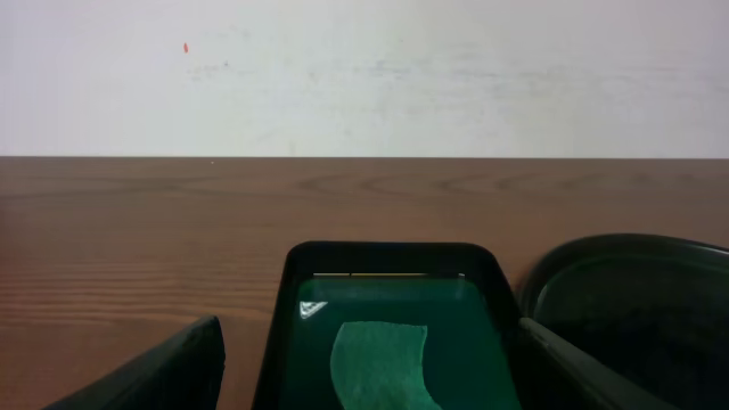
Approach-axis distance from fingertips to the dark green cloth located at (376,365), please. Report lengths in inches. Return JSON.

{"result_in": 4.1}

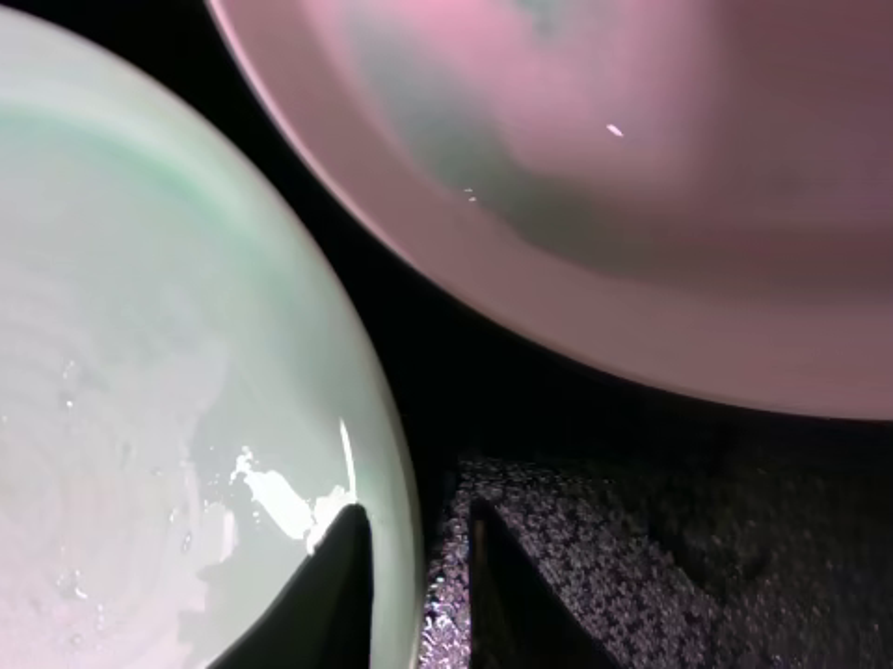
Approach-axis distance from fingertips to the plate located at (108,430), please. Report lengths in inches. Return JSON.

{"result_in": 1.2}

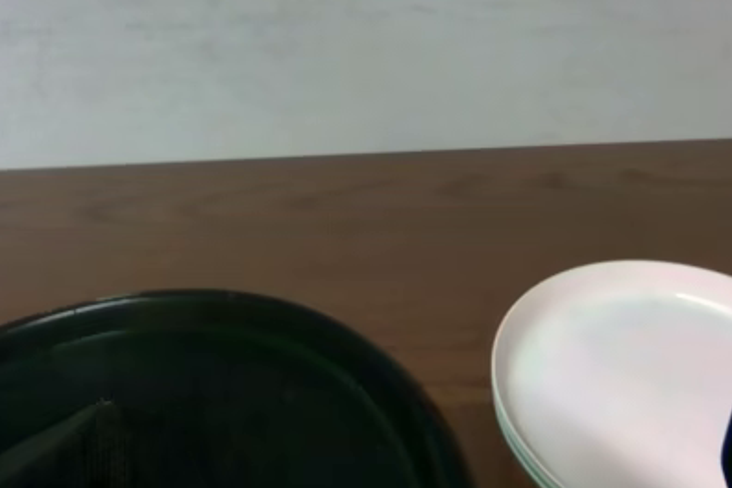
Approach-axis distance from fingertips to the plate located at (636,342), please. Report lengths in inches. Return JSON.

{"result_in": 8.4}

